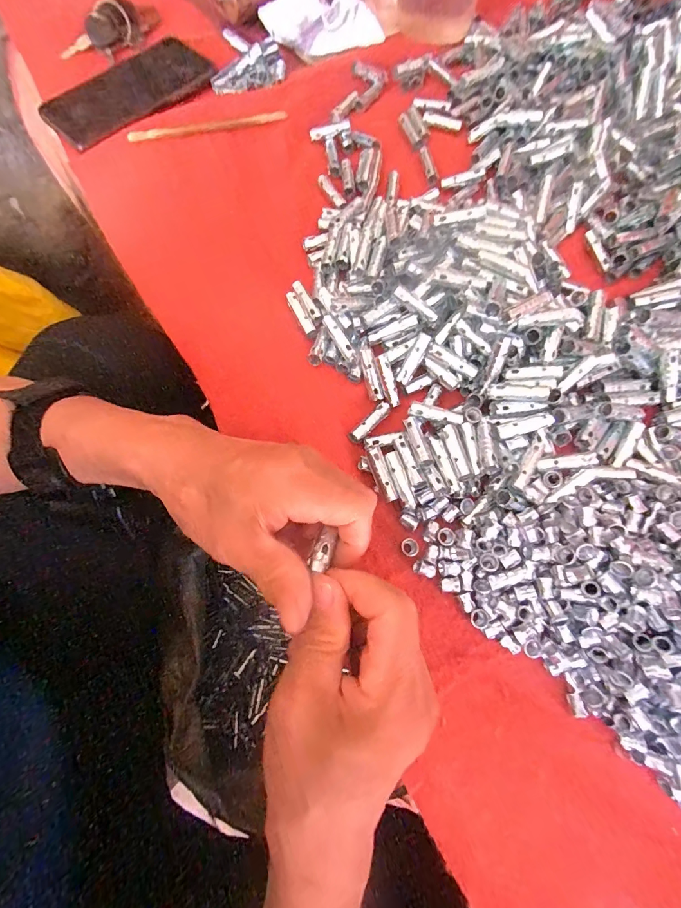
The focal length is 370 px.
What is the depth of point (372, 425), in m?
0.28
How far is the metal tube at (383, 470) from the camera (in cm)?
26.1
